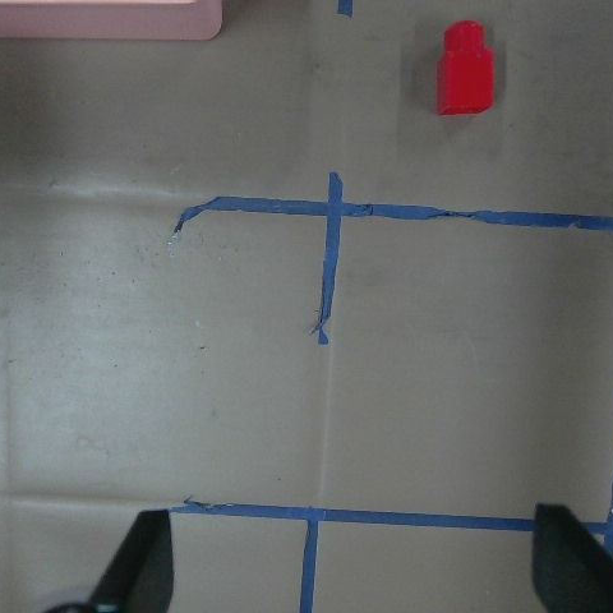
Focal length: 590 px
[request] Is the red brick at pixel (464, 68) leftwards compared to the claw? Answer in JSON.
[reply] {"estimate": false}
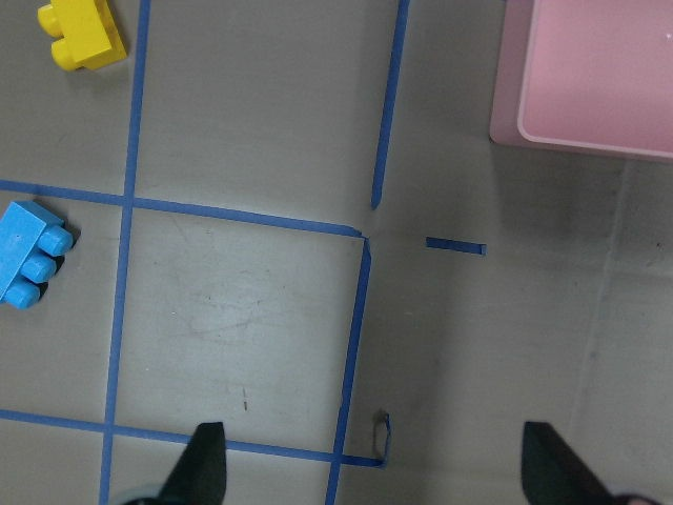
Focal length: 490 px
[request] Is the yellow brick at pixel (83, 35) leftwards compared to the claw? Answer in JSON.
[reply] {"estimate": true}
